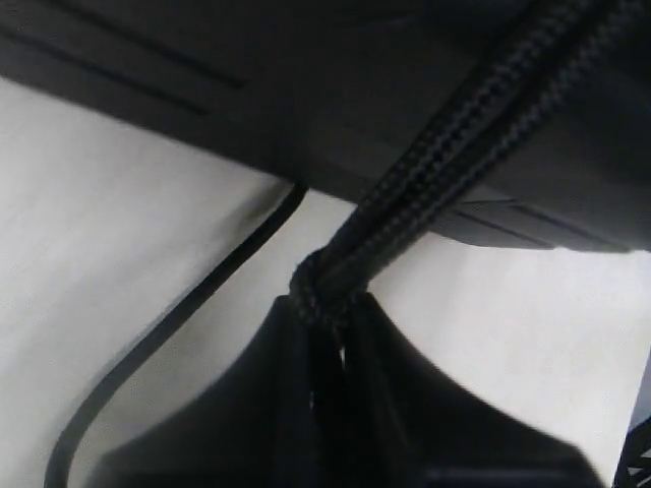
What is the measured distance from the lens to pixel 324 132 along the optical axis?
162 millimetres

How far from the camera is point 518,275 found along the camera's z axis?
1.076 feet

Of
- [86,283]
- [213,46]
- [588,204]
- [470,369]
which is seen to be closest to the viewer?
[213,46]

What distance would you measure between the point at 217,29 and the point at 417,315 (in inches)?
8.37

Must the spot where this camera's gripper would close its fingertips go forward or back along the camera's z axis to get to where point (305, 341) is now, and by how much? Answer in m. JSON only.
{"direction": "back", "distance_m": 0.028}

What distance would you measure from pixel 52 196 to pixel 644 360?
1.328 ft

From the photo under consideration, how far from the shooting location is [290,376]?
7.9 centimetres

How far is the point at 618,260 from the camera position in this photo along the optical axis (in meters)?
0.377

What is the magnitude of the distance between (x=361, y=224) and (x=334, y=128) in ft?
0.193

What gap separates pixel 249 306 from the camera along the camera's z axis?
240mm

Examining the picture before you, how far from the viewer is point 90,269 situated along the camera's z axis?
211 millimetres

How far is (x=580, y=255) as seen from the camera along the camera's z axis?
35.8 cm

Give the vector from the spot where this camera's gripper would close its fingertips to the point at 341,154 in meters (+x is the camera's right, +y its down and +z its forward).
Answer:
(0.005, -0.056, 0.060)

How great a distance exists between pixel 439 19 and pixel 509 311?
268mm

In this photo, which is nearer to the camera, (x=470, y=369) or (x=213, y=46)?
(x=213, y=46)

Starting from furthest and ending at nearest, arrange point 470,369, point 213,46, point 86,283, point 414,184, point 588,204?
point 470,369, point 86,283, point 588,204, point 213,46, point 414,184

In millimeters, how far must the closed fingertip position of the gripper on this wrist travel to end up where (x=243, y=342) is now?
126

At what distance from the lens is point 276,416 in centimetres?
6.6

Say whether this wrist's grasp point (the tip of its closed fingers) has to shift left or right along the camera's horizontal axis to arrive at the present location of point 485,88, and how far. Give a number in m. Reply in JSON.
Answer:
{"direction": "right", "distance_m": 0.026}

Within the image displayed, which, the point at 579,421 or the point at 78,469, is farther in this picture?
the point at 579,421

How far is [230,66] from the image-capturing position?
0.131 meters

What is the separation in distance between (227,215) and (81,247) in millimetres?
64

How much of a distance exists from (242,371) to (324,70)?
7.1cm

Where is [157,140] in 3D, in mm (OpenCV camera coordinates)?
(-76, -37, 230)

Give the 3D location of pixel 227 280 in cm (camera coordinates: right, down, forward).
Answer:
(-4.6, 2.8, 23.7)

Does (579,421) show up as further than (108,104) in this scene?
Yes

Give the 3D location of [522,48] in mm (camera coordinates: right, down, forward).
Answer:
(32, -28, 83)
